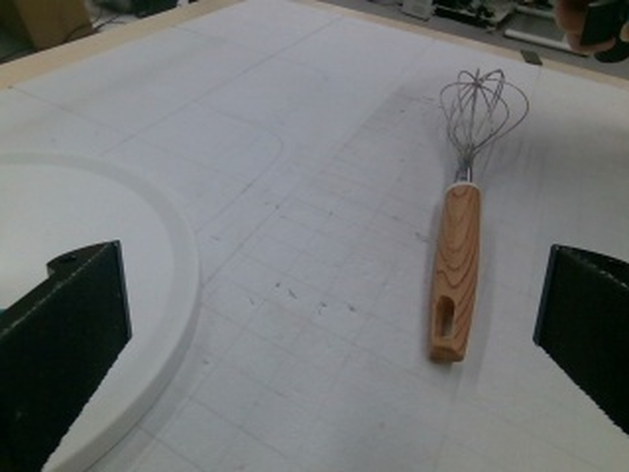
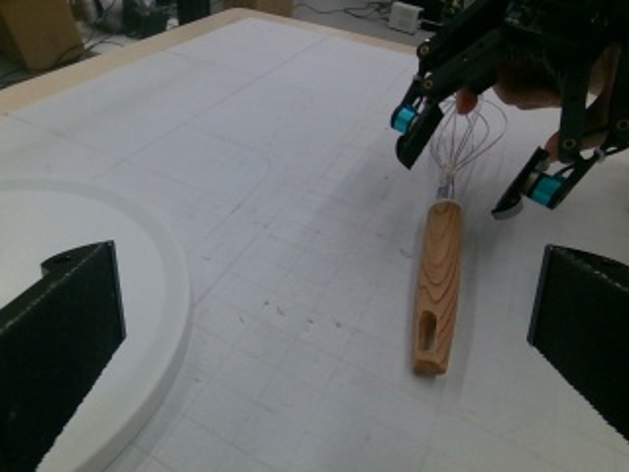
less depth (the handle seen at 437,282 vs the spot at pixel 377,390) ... The spot at pixel 377,390.
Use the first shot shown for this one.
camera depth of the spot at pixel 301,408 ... 7 inches.
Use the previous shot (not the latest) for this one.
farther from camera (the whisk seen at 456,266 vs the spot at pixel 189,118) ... The spot at pixel 189,118.
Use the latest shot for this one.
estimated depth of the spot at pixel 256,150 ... 14 inches.
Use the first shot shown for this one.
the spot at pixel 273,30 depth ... 20 inches.
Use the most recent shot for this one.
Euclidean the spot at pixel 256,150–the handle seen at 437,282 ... 7 inches.
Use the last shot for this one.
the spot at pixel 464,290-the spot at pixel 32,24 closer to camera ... The spot at pixel 464,290.
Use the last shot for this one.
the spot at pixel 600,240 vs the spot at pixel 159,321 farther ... The spot at pixel 600,240.
